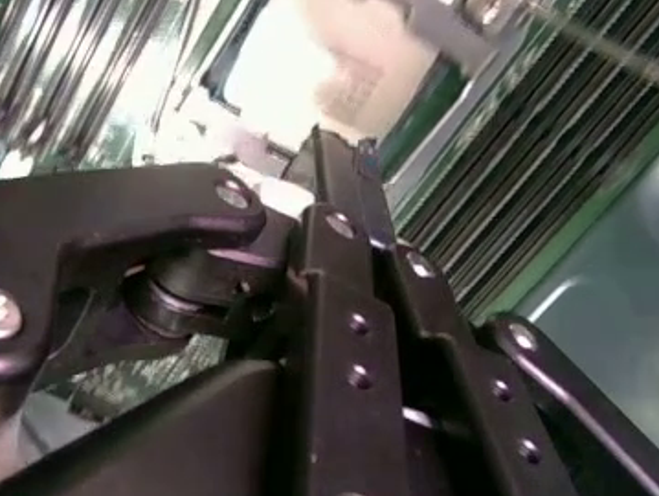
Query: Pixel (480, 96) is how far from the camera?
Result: About 19.3 centimetres
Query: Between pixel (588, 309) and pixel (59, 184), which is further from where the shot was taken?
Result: Pixel (588, 309)
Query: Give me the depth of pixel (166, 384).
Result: About 24.0 centimetres
